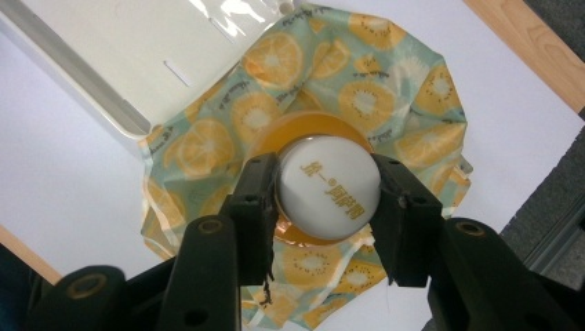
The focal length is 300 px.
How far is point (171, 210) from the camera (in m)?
0.24
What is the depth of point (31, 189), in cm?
28.6
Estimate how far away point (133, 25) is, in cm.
29.5
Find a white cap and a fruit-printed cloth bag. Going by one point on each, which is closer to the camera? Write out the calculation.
White cap: pixel (327, 182), depth ~ 9.3 cm
Fruit-printed cloth bag: pixel (334, 62), depth ~ 26.7 cm
Comparison: 9.3 < 26.7
Answer: white cap
